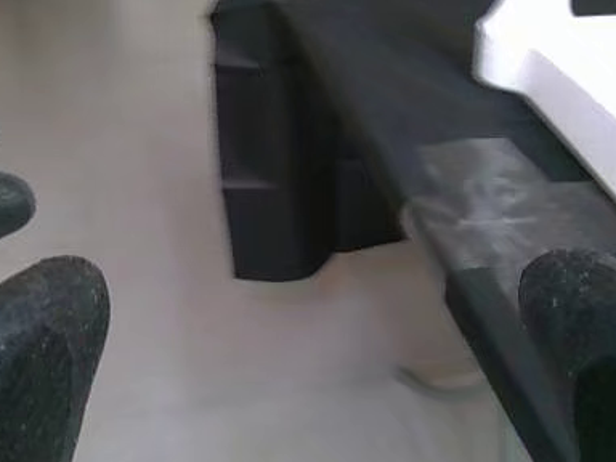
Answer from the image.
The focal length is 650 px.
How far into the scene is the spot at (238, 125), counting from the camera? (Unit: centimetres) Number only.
85.6

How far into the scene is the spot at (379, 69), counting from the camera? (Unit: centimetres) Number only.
44.2

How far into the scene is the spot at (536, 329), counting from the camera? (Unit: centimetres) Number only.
9.9

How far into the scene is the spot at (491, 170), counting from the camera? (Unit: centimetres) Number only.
33.0

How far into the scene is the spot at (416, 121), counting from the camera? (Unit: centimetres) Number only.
38.1

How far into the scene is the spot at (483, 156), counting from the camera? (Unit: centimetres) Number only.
34.2

